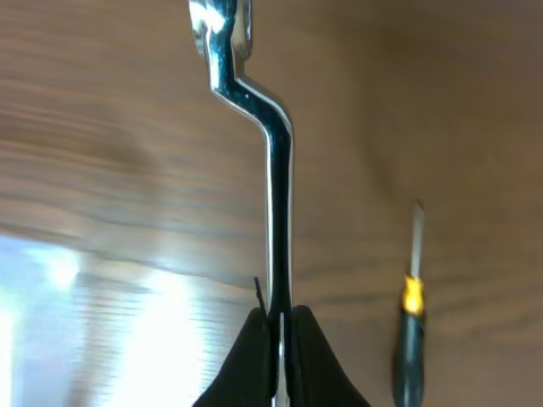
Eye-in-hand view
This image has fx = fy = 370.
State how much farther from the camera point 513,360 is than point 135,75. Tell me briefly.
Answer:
by 4.3 cm
